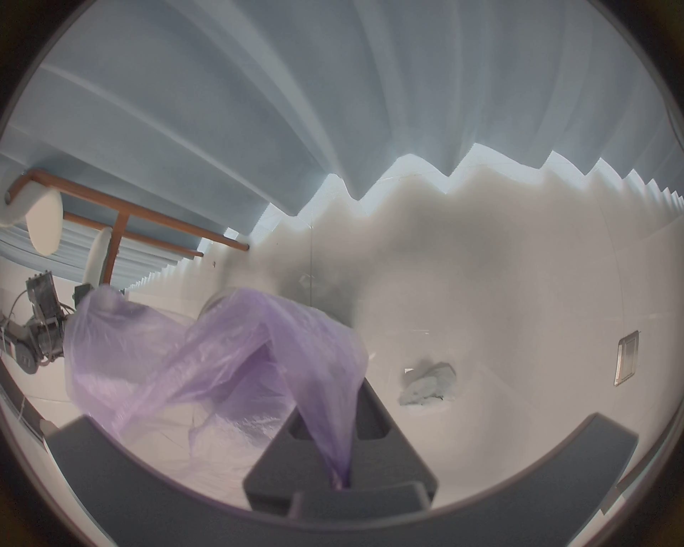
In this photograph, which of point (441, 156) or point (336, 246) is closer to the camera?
point (441, 156)

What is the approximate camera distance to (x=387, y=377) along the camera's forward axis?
13.68 inches

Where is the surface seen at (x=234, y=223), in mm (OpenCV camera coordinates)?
(-323, -153, 501)

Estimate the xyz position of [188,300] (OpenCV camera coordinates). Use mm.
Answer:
(-729, 126, 725)

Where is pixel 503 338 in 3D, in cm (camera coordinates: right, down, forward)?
(31.5, 12.3, 27.3)

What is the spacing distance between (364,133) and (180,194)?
441 millimetres

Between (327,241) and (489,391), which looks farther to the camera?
(327,241)

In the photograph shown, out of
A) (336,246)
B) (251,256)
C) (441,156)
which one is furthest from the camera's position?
(251,256)

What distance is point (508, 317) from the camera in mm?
277

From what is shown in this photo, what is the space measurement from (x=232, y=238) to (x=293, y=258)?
26.2 cm

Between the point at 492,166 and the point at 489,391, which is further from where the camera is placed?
the point at 492,166

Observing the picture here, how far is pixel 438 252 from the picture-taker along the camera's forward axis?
36.0cm

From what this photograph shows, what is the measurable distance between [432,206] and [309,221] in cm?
32.8

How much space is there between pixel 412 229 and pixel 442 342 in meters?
0.246

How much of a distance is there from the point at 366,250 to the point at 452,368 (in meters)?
0.313

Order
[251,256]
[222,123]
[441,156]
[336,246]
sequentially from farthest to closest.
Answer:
[251,256], [336,246], [441,156], [222,123]

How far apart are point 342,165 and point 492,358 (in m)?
0.469

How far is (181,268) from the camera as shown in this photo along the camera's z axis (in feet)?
2.708

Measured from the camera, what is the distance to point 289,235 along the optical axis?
53.3 centimetres

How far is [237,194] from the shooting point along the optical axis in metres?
0.444

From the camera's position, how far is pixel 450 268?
1.127 ft

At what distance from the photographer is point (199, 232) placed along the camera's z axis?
0.442 metres

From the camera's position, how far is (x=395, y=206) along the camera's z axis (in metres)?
0.419
